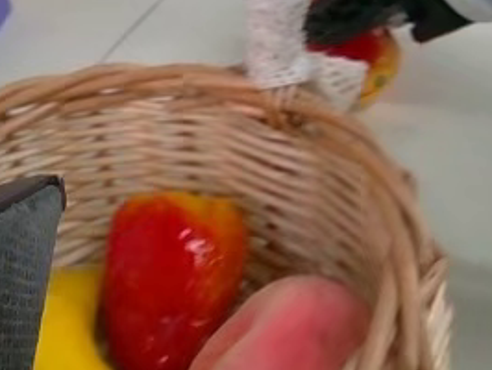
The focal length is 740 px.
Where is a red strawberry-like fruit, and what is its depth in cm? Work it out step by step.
Location: (178, 245)
Edges: (104, 284), (234, 297)
Size in pixels = √((234 − 104)² + (297 − 284)²) = 131 px
Actual size ≈ 4.7 cm
Depth = focal length × actual size ÷ size in pixels = 740 × 4.7 ÷ 131 = 26.5 cm
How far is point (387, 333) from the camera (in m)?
0.15
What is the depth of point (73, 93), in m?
0.27
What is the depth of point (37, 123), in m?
0.28
